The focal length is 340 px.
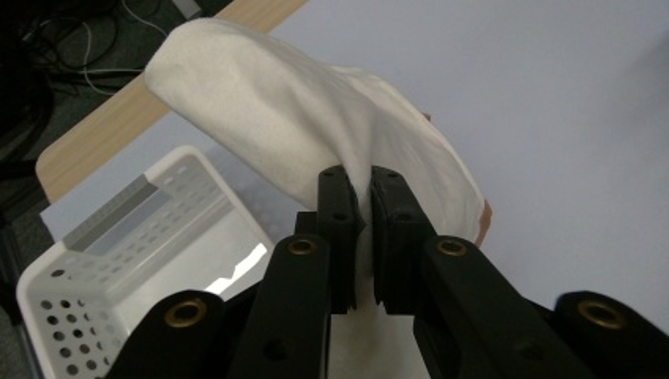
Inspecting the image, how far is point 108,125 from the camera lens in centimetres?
40.6

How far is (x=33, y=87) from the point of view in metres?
1.25

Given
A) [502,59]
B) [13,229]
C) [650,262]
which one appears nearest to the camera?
[650,262]

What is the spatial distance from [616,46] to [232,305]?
395 millimetres

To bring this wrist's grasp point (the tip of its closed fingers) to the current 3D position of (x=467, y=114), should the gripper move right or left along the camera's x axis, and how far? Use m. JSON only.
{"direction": "right", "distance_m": 0.111}

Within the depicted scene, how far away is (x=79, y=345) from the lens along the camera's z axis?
259mm

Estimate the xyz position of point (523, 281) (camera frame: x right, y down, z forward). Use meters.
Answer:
(0.145, 0.071, 0.262)

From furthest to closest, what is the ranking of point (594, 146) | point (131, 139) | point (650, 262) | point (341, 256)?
point (131, 139)
point (594, 146)
point (650, 262)
point (341, 256)

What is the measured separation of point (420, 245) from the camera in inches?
3.10

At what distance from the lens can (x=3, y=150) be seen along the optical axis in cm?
126.0

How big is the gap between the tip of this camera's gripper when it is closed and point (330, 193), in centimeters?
2.3

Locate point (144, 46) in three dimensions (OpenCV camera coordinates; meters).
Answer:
(-0.737, -0.554, 1.317)

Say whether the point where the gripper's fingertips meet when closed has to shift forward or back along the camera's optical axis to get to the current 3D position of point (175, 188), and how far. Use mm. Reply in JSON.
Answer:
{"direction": "forward", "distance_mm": 175}

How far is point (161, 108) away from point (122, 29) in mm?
1286

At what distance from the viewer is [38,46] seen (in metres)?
1.39

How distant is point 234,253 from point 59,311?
0.451 ft

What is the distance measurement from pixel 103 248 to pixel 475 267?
1.060 ft

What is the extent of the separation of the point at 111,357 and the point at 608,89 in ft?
1.56

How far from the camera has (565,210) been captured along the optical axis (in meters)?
0.27

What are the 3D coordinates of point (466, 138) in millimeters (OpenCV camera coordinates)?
(117, -46, 305)

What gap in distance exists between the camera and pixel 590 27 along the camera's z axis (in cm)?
31.7

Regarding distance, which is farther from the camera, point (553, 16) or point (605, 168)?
point (553, 16)

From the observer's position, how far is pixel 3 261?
43.76 inches

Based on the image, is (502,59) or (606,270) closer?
(606,270)

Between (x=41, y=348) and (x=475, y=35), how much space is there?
1.448 feet

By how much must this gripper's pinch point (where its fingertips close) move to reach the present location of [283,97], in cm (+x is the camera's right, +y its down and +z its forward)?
(-2.7, -3.3, 0.2)

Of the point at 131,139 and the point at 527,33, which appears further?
the point at 131,139
